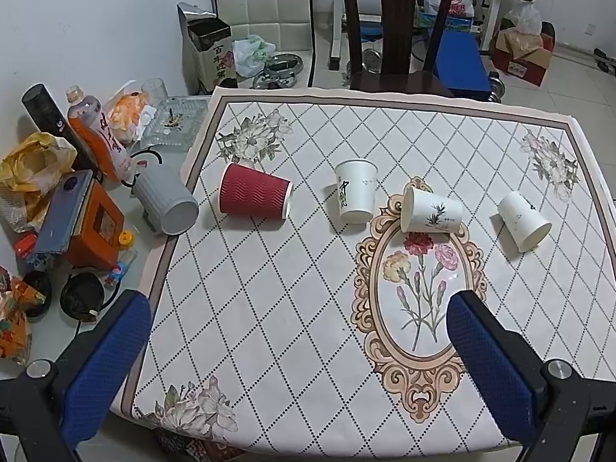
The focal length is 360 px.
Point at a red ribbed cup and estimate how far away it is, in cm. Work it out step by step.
Location: (249, 192)
Edge pixels: (220, 187), (289, 197)
Size in the image = sqrt((289 - 220)^2 + (197 - 187)^2) = 70 px
True size ≈ 11.0 cm
Distance = focal length * true size / size in the image = 360 * 11.0 / 70 = 56.6 cm
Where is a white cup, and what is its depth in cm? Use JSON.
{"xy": [527, 224], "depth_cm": 49.5}
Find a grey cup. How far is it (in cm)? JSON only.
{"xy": [171, 211], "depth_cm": 55.6}
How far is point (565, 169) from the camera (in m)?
0.624
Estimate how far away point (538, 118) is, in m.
0.720
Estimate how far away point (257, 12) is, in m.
1.384
